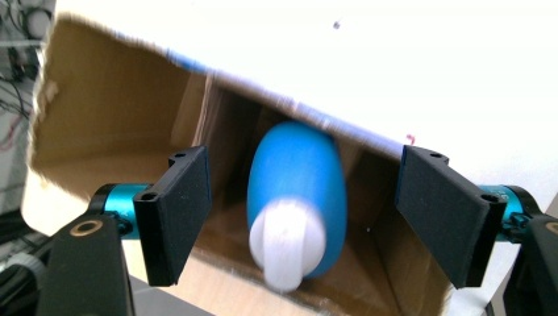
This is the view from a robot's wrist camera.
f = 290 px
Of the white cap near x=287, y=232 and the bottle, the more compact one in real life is the white cap.
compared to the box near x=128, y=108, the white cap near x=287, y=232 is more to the right in this shot.
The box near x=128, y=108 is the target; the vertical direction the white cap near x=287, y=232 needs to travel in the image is up.
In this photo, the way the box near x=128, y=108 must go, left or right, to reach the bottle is right.
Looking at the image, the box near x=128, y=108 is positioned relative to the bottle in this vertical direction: up.
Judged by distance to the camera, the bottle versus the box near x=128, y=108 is closer.
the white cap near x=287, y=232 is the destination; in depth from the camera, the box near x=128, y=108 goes closer
